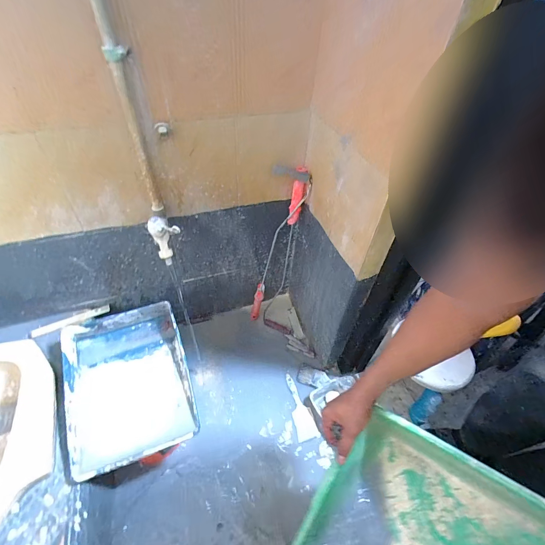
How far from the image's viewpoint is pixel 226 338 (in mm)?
1129

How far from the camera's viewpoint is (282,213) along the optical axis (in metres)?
0.940

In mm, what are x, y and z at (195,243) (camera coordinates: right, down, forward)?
(-233, -89, 895)

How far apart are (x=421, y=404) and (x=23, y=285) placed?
45.67 inches

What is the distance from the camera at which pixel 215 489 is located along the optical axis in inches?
31.15

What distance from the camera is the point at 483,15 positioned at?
0.357 meters

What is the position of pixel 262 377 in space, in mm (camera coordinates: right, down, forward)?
(-34, 362, 1021)

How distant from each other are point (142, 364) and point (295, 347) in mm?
531

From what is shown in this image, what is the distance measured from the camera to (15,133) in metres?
0.590

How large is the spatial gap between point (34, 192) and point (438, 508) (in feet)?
3.377

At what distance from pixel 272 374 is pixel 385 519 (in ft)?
1.739

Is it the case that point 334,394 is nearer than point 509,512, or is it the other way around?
point 509,512

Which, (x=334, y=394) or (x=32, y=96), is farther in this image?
(x=334, y=394)

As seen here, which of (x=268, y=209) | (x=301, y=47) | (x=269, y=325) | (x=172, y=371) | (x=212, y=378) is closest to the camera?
(x=301, y=47)

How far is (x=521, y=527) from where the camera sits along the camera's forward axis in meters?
0.459

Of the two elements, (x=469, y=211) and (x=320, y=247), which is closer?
(x=469, y=211)

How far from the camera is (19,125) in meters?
0.582

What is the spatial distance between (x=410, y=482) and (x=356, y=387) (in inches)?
8.51

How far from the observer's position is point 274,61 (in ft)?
2.168

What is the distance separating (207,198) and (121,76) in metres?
0.324

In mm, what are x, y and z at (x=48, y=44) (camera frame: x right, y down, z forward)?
(-368, -375, 486)

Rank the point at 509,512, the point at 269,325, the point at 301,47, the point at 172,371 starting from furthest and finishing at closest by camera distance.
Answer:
the point at 269,325
the point at 172,371
the point at 301,47
the point at 509,512

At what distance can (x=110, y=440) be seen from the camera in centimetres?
68.5
